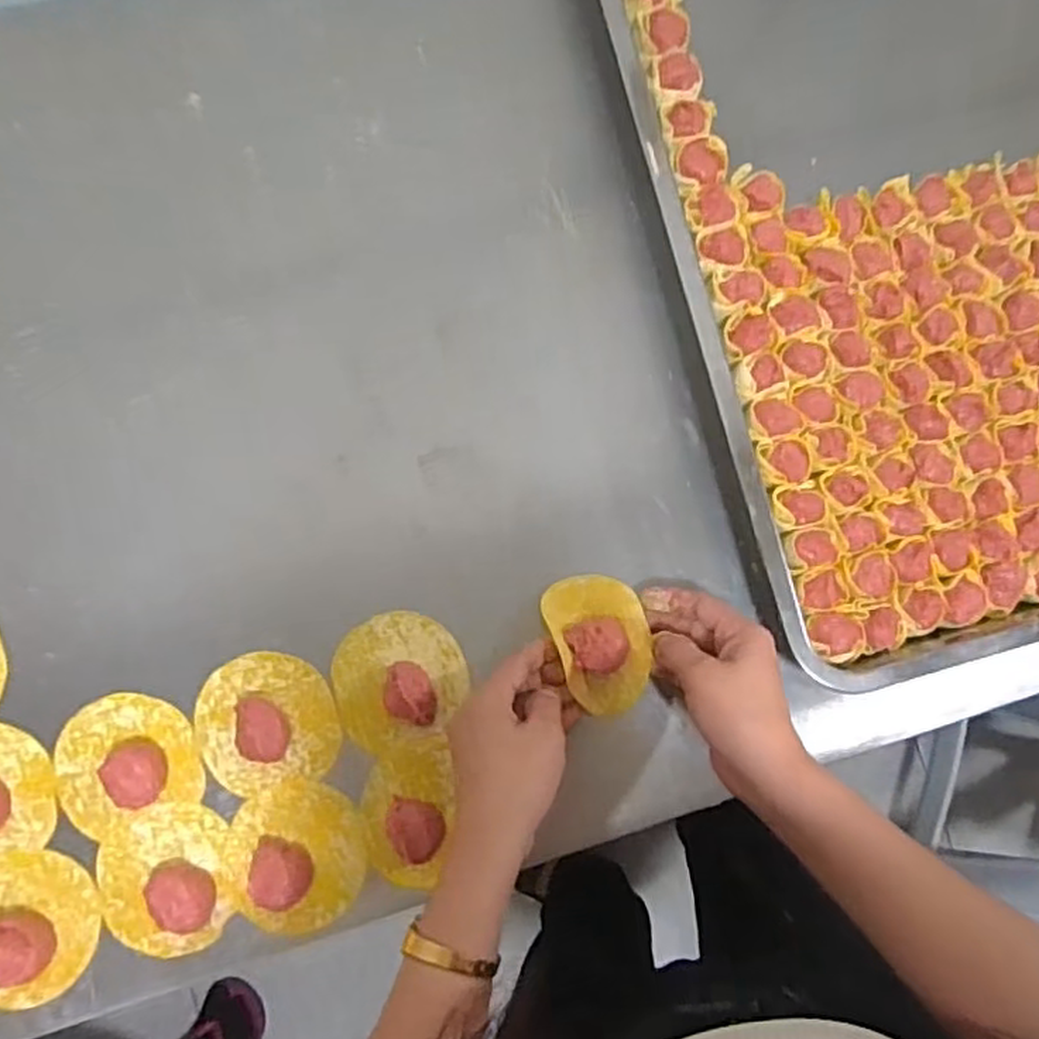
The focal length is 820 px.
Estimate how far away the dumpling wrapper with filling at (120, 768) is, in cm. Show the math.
Edge pixels: (56, 792), (195, 736)
Actual size ≈ 8.5 cm
Apparent size = √((195 - 56)² + (792 - 736)²) = 150 px
Distance = focal length · actual size / apparent size = 820 · 8.5 / 150 = 46.5 cm
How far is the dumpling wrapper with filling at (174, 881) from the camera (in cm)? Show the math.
Edge pixels: (165, 808), (165, 959)
Actual size ≈ 8.7 cm
Apparent size = 959 - 808 = 151 px
Distance = focal length · actual size / apparent size = 820 · 8.7 / 151 = 47.2 cm
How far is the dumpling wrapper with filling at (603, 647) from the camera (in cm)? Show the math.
Edge pixels: (577, 576), (624, 712)
Actual size ≈ 8.8 cm
Apparent size = √((624 - 577)² + (712 - 576)²) = 144 px
Distance = focal length · actual size / apparent size = 820 · 8.8 / 144 = 50.1 cm
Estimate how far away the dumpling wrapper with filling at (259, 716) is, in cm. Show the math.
Edge pixels: (194, 728), (342, 729)
Actual size ≈ 8.7 cm
Apparent size = √((342 - 194)² + (729 - 728)²) = 148 px
Distance = focal length · actual size / apparent size = 820 · 8.7 / 148 = 48.2 cm
